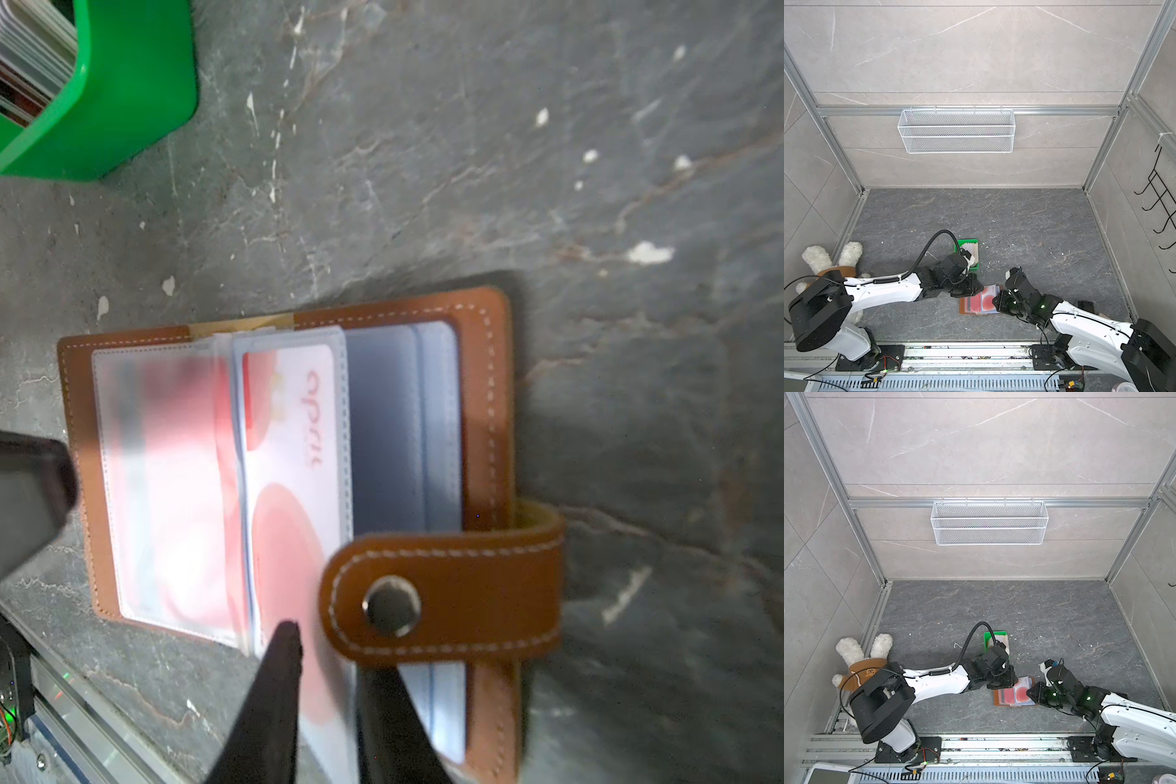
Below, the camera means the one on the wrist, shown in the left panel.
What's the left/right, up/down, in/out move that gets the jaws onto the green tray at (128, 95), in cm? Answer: To touch the green tray at (128, 95), the robot must shift its gripper 5.4 cm left, 10.2 cm up and 8.4 cm forward.
